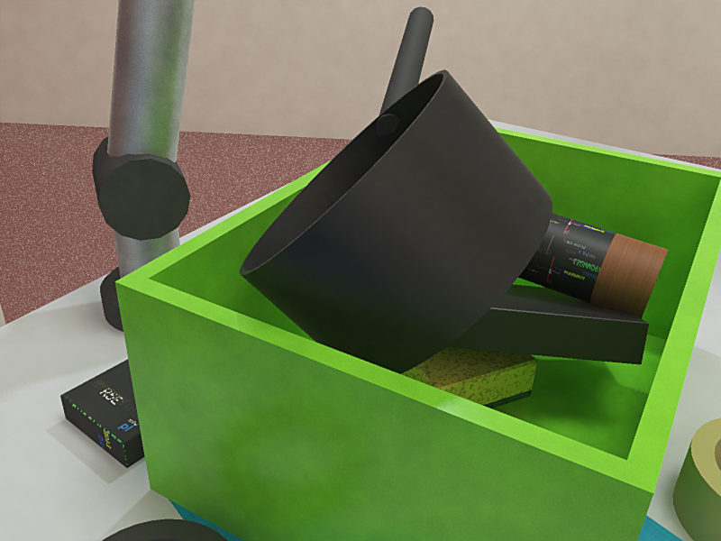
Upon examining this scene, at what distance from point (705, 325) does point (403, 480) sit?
0.47m

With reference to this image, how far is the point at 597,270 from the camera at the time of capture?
53.3 centimetres

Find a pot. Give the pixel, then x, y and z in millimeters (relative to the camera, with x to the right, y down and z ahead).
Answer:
(405,224), at (22, -22, 340)

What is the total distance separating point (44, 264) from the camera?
98.60 inches

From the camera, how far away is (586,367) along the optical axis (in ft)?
2.03

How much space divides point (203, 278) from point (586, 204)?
0.37 m

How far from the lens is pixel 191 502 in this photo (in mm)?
466

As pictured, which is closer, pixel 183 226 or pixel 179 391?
pixel 179 391

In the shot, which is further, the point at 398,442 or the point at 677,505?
the point at 677,505

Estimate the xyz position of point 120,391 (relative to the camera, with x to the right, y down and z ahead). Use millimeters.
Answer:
(-187, 94, 539)

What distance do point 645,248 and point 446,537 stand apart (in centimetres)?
29.5

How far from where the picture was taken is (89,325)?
658mm

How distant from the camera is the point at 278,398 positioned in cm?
37.2

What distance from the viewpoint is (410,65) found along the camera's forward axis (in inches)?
20.48

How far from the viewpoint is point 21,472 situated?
0.50m

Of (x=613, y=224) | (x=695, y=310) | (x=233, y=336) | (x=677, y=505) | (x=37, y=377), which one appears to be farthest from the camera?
(x=613, y=224)

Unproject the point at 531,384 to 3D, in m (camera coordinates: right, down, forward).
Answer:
(0.141, 0.094, 0.574)

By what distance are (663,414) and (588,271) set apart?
0.759 ft
